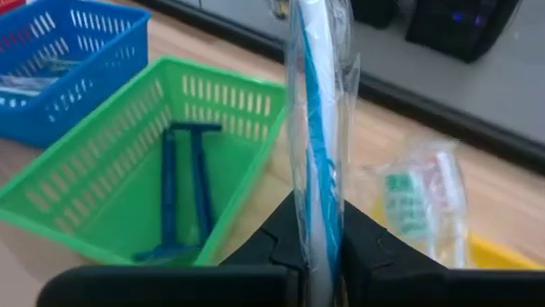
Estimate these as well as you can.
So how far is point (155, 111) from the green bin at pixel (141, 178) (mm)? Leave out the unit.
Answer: 52
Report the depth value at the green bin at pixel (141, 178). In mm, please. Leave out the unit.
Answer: 242
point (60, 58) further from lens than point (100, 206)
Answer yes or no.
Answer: Yes.
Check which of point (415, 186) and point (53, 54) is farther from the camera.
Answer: point (53, 54)
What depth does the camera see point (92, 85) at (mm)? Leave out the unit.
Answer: 260
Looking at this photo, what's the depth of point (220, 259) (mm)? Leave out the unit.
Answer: 202
